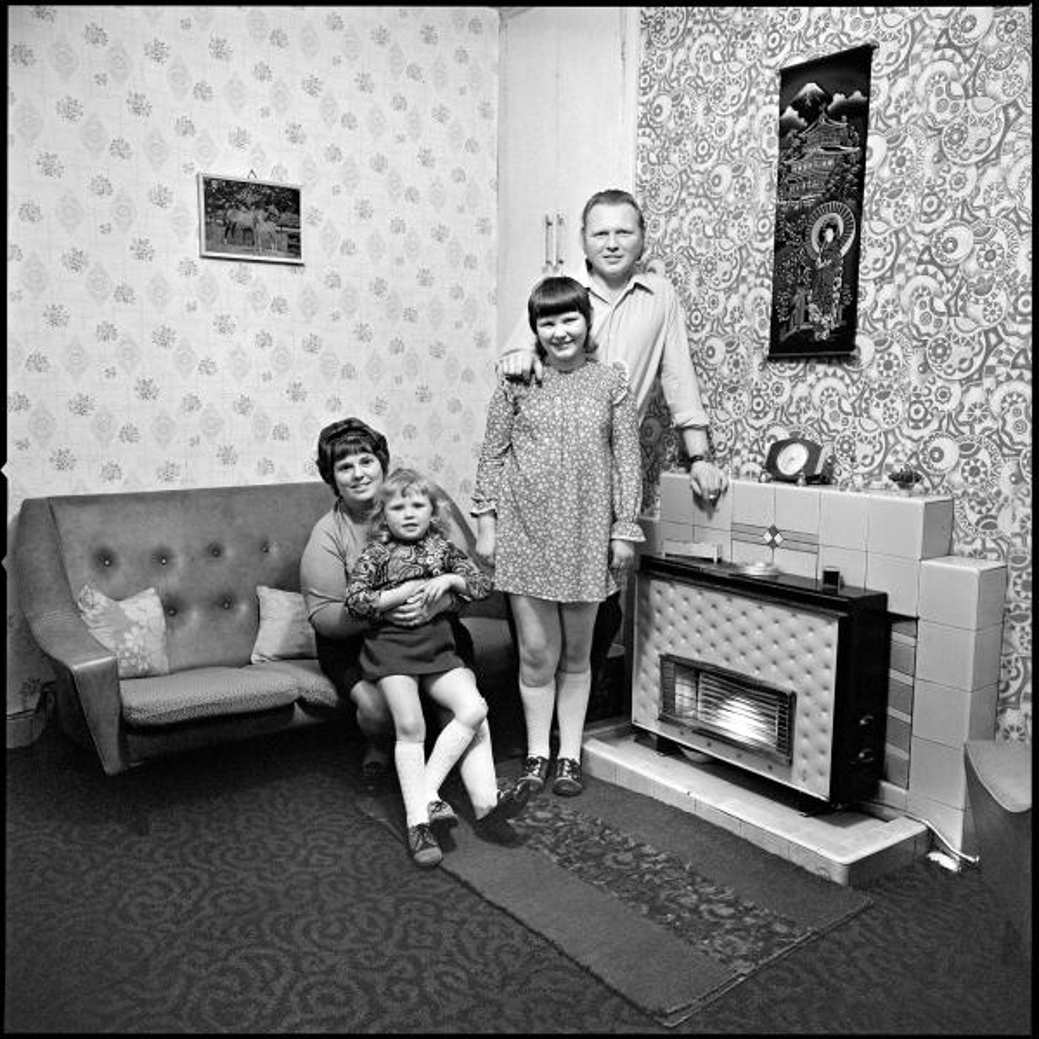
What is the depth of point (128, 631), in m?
2.963
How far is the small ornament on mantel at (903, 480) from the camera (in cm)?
269.9
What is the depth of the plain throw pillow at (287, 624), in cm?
318.9
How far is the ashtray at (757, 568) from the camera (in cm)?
282.6
